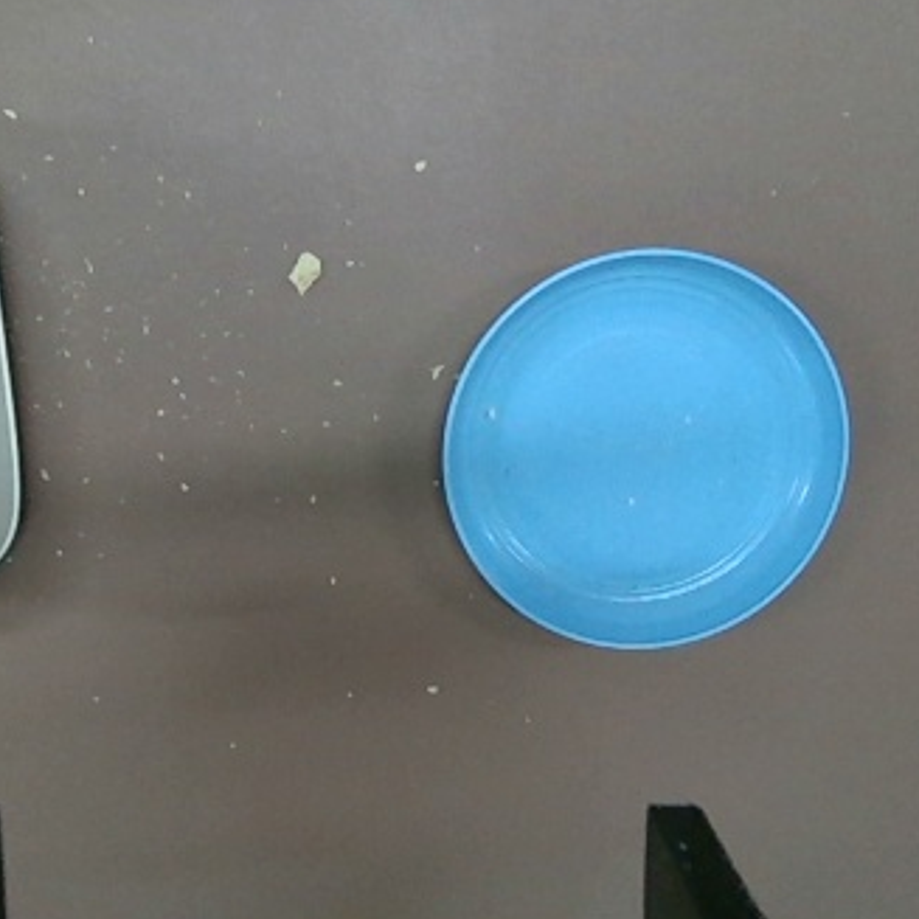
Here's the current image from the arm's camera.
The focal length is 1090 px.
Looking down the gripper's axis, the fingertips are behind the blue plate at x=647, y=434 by 38.6 centimetres.
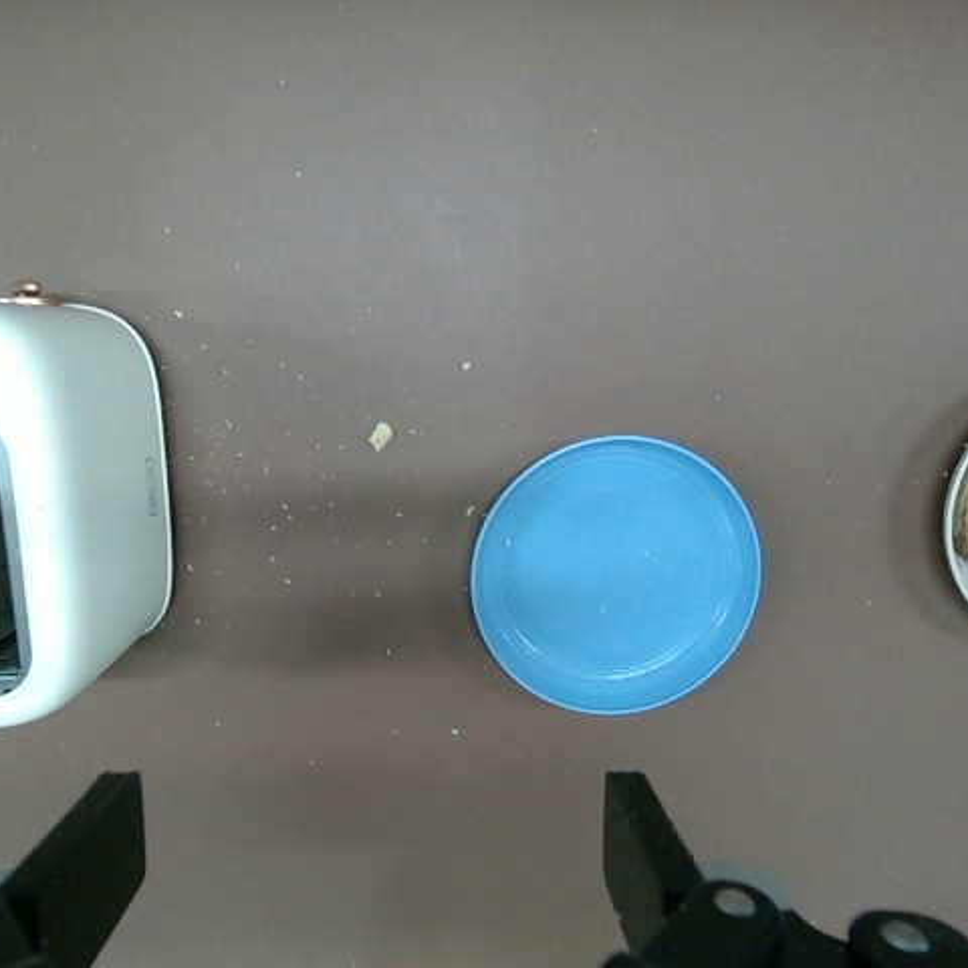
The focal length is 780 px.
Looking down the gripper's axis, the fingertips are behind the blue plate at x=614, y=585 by 38.9 centimetres.
